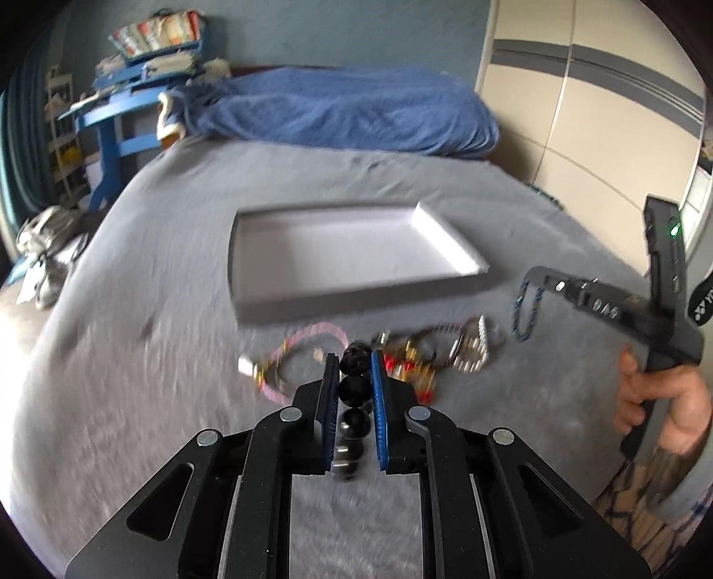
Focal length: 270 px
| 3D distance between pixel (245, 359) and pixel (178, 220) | 306 millimetres |
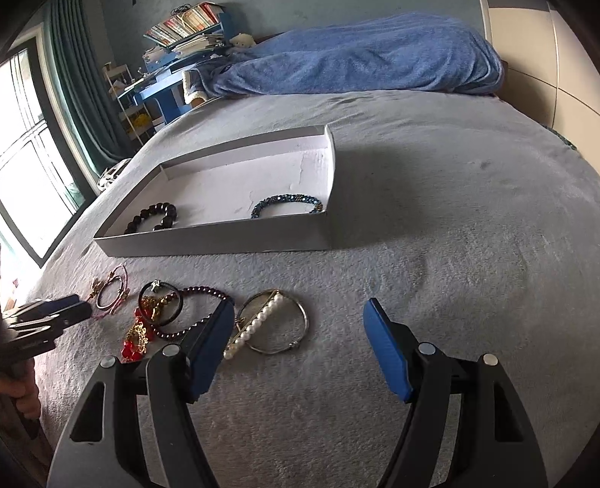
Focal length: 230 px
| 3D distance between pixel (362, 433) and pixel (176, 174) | 415 millimetres |
